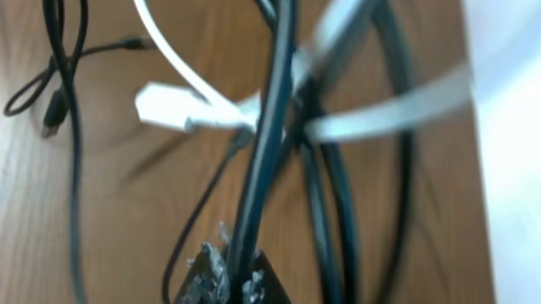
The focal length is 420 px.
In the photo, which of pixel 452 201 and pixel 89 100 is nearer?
pixel 89 100

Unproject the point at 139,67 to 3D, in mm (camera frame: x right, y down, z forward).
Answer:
(-135, -86, 416)

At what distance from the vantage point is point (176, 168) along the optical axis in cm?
41.4

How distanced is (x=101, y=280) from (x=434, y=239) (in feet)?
1.190

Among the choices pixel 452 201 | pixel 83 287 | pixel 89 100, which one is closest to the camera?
pixel 83 287

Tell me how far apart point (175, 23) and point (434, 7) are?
33.5cm

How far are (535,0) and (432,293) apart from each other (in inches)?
13.36

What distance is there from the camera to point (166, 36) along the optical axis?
43.0 centimetres

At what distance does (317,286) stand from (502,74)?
1.079 feet

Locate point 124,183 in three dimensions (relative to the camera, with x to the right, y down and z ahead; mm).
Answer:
(-142, 30, 395)

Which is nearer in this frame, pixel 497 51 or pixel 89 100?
pixel 89 100

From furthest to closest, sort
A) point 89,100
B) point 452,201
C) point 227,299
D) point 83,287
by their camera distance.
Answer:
point 452,201 > point 89,100 > point 83,287 > point 227,299

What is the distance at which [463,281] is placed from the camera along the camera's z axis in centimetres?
50.5

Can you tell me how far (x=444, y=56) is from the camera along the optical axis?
54.9 centimetres

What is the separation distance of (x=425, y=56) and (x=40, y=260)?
48.6cm

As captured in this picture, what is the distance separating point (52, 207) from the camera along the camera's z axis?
14.55 inches

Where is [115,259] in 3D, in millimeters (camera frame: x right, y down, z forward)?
(-145, 101, 382)

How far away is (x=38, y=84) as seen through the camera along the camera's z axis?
1.250ft

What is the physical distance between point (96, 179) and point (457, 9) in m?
0.494

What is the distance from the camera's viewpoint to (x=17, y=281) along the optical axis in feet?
1.151

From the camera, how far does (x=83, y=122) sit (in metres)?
0.390

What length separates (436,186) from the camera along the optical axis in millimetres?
513
